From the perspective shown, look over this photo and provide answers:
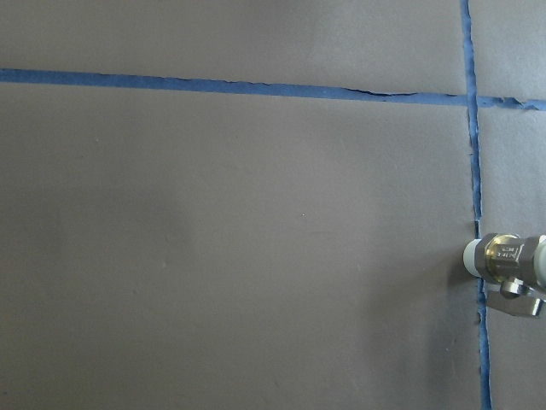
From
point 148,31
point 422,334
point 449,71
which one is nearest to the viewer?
point 148,31

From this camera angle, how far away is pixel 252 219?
1.005 feet

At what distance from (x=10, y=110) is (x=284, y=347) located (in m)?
0.263

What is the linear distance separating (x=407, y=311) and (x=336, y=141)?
15.0 centimetres

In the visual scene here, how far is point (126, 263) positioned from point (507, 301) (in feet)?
0.904

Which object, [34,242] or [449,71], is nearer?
[34,242]

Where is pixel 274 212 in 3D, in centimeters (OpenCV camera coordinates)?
(0.1, 0.4, 31.0)

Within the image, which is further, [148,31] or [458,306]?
[458,306]

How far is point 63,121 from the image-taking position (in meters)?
0.286

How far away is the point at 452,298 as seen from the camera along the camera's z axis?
1.088ft

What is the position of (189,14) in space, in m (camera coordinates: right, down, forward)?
(-0.065, -0.151, 0.310)

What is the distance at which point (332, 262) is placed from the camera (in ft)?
1.035

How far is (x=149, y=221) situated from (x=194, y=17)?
0.162 metres

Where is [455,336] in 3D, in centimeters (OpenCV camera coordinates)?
(15.1, 10.7, 32.9)

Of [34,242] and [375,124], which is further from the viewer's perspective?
[375,124]

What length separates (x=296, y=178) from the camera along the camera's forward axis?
1.034ft

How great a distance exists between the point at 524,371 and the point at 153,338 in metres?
0.309

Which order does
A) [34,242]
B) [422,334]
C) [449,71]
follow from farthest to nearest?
[449,71], [422,334], [34,242]

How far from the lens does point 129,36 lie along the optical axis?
0.300 meters

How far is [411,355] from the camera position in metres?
0.321

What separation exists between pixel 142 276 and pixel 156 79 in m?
0.147

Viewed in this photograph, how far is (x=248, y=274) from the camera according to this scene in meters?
0.302

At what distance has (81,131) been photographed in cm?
28.8
